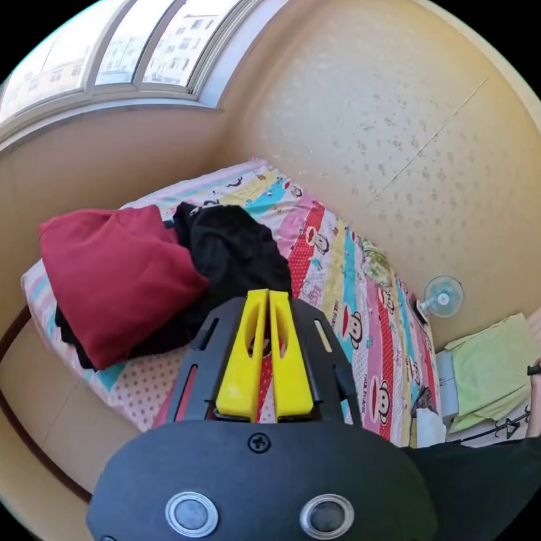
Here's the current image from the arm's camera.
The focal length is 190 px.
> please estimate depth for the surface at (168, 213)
approximately 0.678 m
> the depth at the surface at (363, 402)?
approximately 0.603 m
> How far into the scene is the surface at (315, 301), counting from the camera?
approximately 0.808 m
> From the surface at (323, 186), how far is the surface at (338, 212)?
approximately 0.266 m
